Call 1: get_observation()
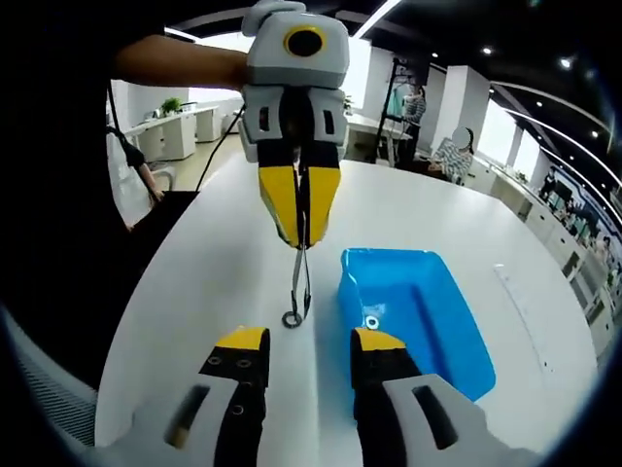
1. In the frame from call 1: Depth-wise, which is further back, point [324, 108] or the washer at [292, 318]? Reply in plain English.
The farther one is the washer at [292, 318].
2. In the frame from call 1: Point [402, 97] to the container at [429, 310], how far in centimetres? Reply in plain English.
I get 181 centimeters.
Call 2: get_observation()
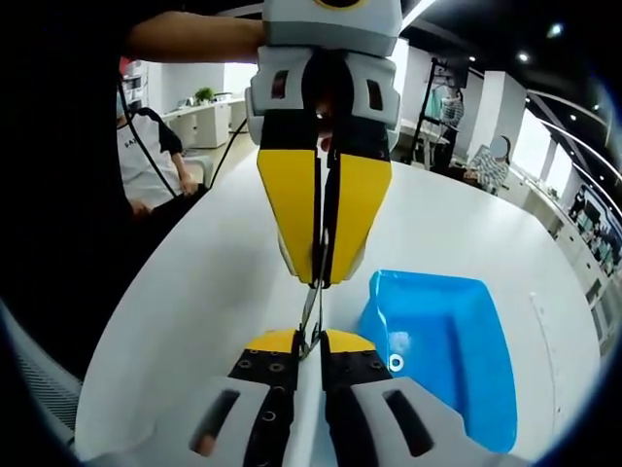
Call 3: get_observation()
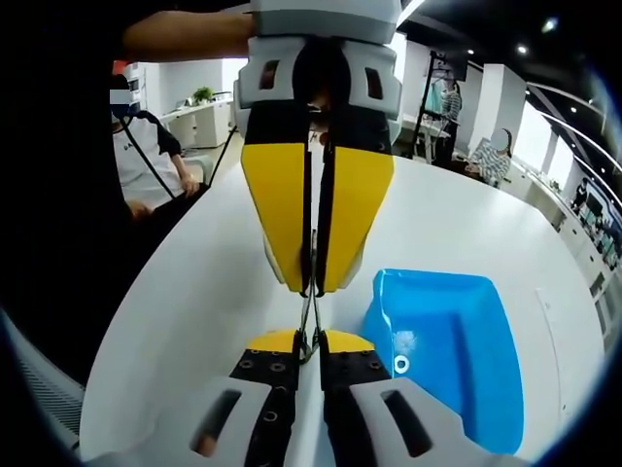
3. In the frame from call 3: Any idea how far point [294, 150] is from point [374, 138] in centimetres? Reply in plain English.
roughly 3 centimeters
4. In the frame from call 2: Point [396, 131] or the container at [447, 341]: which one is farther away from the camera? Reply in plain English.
It's the container at [447, 341].
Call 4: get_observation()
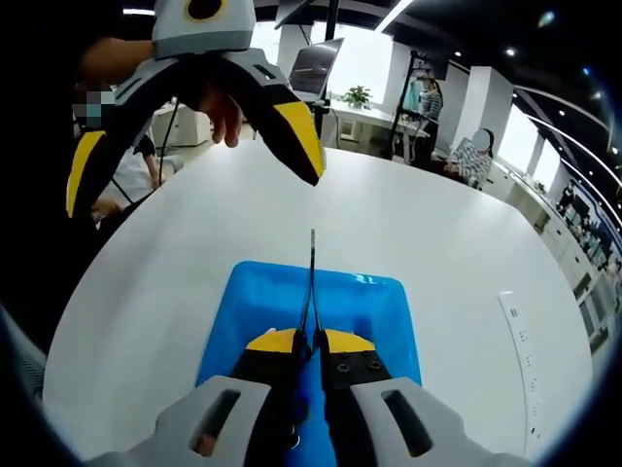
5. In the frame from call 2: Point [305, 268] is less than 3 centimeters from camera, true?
no
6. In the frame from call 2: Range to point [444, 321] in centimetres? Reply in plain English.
Depth: 16 centimeters.
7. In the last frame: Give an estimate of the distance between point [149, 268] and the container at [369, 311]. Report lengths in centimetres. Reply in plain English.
23 centimeters
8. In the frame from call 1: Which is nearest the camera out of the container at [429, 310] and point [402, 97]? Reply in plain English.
Looks like the container at [429, 310].
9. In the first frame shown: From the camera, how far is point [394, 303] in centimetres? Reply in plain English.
About 21 centimeters from the camera.
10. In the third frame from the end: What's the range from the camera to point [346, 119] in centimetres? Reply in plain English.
Around 7 centimeters.
